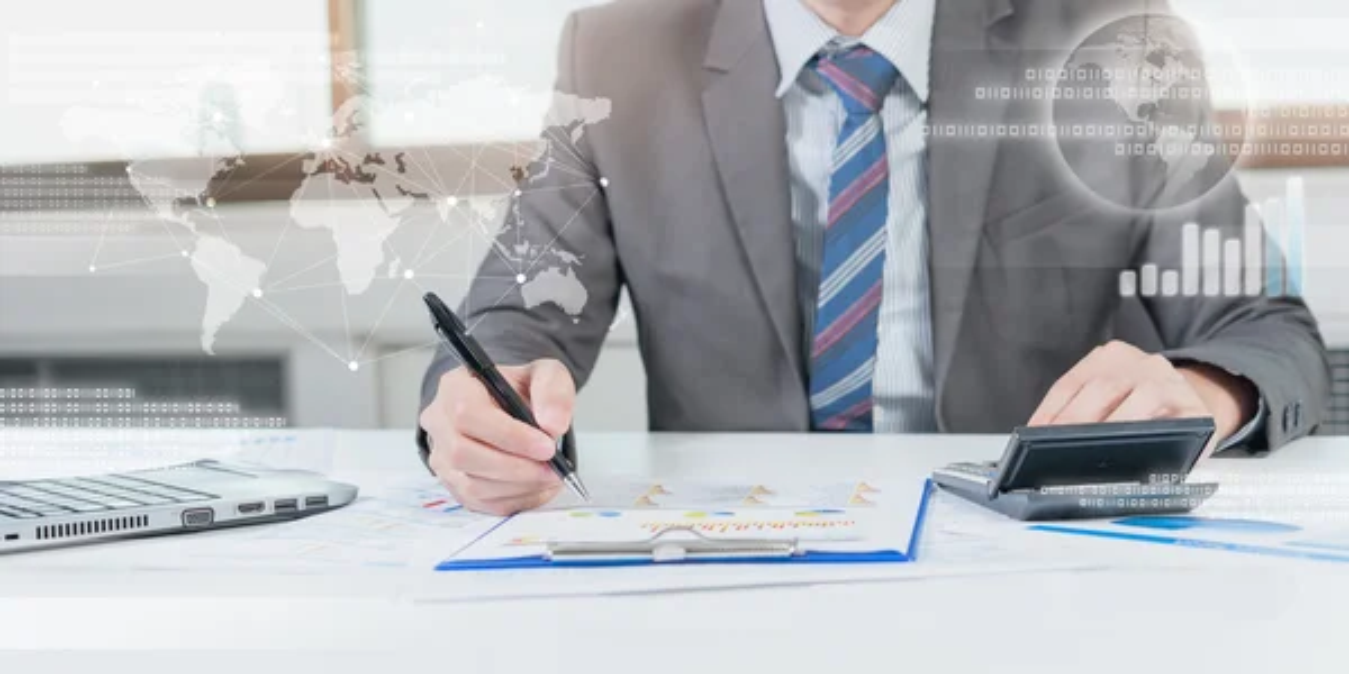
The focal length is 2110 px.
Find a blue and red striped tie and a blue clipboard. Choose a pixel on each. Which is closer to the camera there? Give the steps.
Blue and red striped tie: at (850, 248), depth ~ 160.6 cm
Blue clipboard: at (702, 553), depth ~ 100.7 cm
Comparison: 100.7 < 160.6
Closer: blue clipboard
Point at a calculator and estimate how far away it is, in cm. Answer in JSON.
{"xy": [1089, 470], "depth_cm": 111.5}
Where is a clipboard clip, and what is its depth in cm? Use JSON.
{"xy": [673, 549], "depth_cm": 100.9}
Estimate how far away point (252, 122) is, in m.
1.629
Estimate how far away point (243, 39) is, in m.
1.630
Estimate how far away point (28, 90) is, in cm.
164.0
